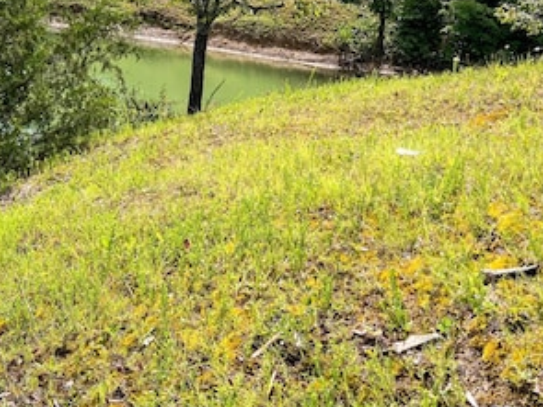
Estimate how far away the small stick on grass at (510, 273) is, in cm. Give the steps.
Opposite edges: (482, 276), (539, 268)
Physical size ≈ 26.8 cm
Apparent size = √((539 - 482)² + (276 - 268)²) = 58 px
Focal length ≈ 730 px
Depth = focal length × physical size / apparent size = 730 × 26.8 / 58 = 337.3 cm
